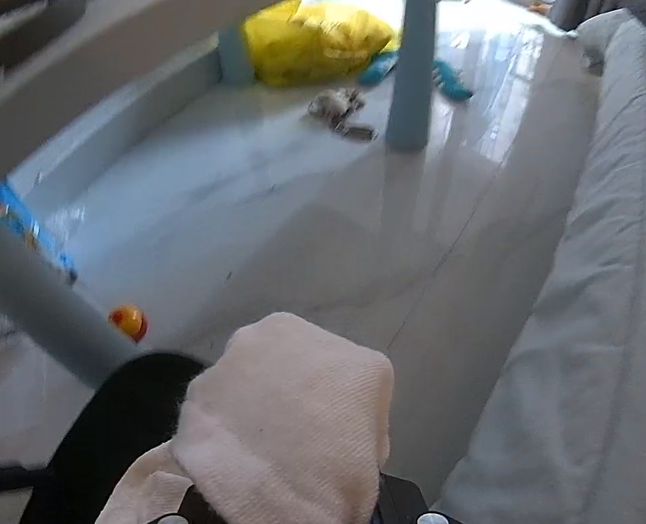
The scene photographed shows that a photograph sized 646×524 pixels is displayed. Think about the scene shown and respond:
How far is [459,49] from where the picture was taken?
107.6cm

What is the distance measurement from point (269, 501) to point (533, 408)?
0.598 feet

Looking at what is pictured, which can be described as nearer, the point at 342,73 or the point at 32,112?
the point at 32,112

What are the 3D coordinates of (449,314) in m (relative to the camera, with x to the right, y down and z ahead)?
(0.185, 0.072, 0.578)

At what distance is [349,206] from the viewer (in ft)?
2.308

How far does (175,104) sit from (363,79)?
1.448ft

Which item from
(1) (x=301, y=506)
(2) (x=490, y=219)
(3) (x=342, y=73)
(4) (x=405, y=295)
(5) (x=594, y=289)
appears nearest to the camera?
(1) (x=301, y=506)

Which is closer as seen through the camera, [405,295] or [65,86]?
[65,86]

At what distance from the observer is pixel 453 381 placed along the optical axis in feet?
1.701

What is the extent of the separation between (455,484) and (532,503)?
113 millimetres

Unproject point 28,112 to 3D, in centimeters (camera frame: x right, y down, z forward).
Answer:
(-16.0, -9.4, 17.7)

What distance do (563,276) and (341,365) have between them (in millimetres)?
276

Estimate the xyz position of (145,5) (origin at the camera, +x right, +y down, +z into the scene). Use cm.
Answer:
(-10.6, -17.0, 20.7)

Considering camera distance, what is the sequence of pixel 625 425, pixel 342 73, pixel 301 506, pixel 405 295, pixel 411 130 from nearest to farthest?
pixel 301 506 → pixel 625 425 → pixel 405 295 → pixel 411 130 → pixel 342 73

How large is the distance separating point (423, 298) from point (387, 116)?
39.7 cm

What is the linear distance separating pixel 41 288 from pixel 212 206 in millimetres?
476

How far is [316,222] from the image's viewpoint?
68.4 centimetres

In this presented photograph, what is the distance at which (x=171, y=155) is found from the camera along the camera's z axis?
2.657 ft

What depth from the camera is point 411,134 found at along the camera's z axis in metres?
0.766

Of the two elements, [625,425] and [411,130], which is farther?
[411,130]

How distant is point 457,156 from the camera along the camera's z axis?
2.553 feet

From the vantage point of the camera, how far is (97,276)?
644mm

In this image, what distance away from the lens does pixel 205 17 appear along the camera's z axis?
0.244m
